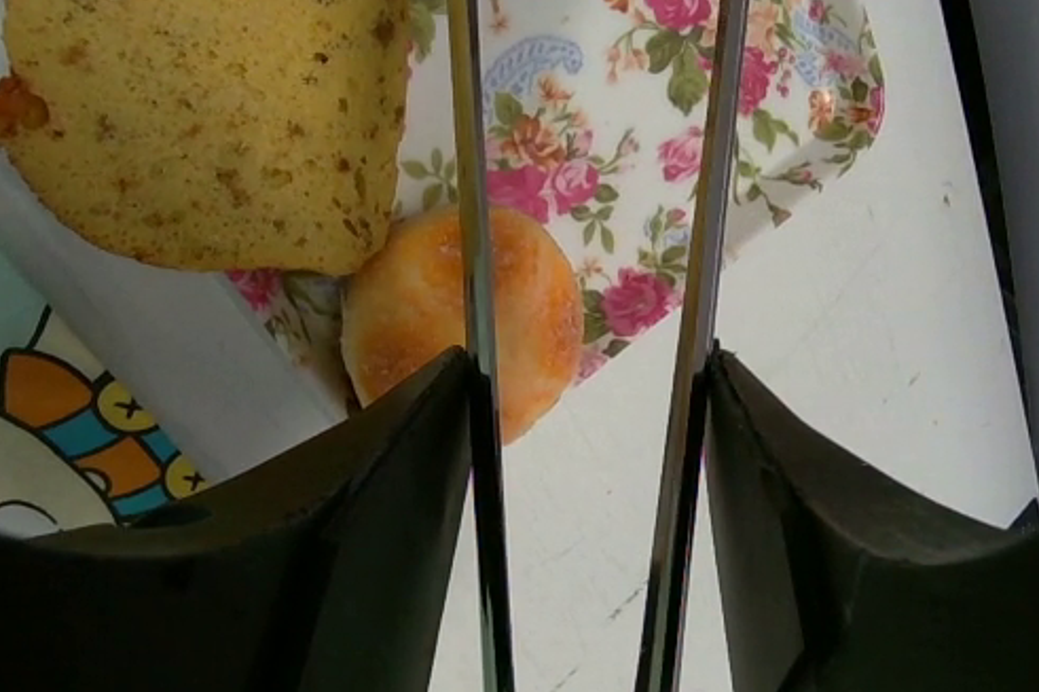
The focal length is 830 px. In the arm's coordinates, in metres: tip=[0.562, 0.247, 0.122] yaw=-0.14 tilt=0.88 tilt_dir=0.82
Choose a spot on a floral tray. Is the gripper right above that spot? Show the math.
Floral tray: at (580, 70)
Going straight down, the gripper lands at: (451, 299)
Offset right in the image ≈ 0.055 m
Offset up in the image ≈ 0.056 m
Image right, in the arm's axes = (cos(yaw), sin(yaw)) = (cos(-0.14), sin(-0.14)) = (0.990, -0.140)
Image up, in the arm's axes = (-sin(yaw), cos(yaw)) = (0.140, 0.990)
Move = offset right × image right + offset up × image up = 0.055 × (0.990, -0.140) + 0.056 × (0.140, 0.990) = (0.062, 0.048) m
Target = tip + move = (0.562, 0.247) + (0.062, 0.048) = (0.624, 0.295) m
Length of the move = √(0.062² + 0.048²) = 0.078 m
Lined up (within 0.02 m)? 0.078 ≥ 0.02, so no
